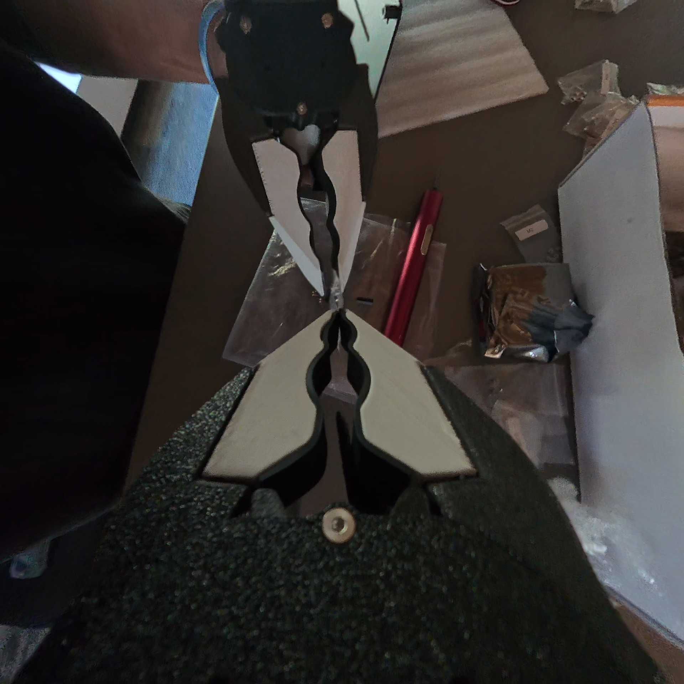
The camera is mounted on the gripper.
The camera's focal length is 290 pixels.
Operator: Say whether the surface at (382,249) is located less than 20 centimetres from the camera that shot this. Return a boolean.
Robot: False
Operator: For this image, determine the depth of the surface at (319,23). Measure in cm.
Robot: 15.5
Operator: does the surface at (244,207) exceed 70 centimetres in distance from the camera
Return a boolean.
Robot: False
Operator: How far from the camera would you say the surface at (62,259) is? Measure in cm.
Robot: 19.6
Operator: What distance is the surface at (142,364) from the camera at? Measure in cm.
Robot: 25.2
